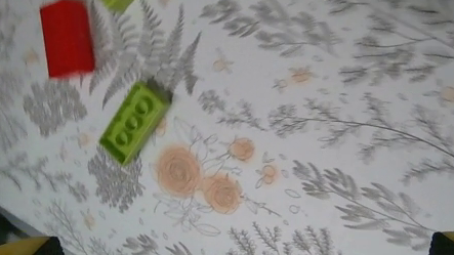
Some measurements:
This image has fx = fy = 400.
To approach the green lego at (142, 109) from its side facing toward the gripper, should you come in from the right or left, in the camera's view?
right

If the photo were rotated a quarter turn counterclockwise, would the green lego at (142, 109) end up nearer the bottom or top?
bottom

